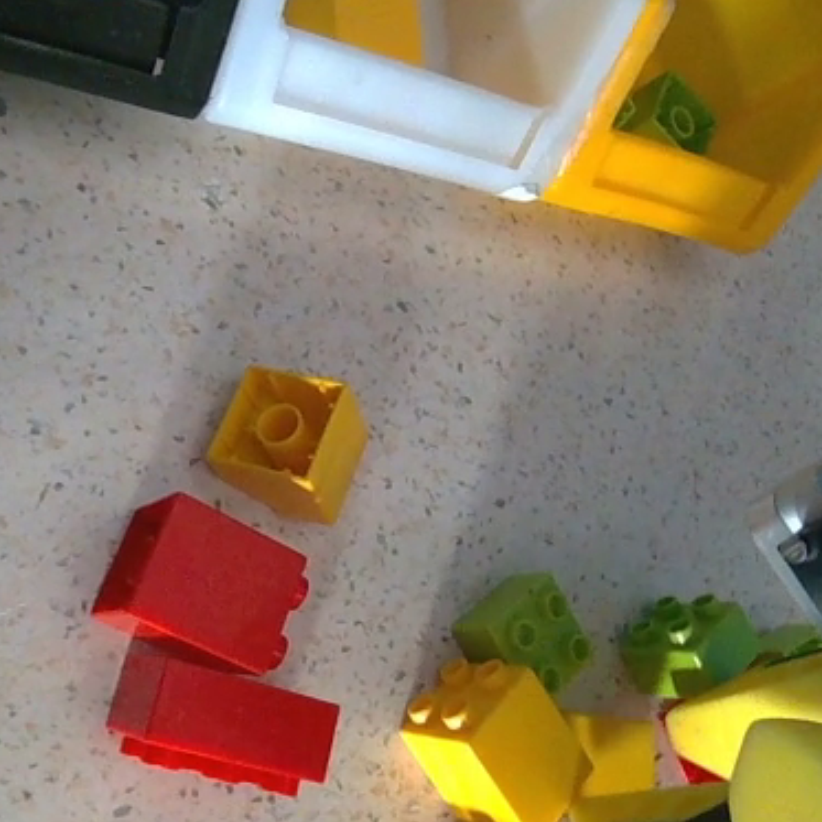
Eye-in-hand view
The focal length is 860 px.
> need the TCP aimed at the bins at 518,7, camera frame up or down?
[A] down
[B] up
B
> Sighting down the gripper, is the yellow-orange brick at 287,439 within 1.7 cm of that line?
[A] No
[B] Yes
A
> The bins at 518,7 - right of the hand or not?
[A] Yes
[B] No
A
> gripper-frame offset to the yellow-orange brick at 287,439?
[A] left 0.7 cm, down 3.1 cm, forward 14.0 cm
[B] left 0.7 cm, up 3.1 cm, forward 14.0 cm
A
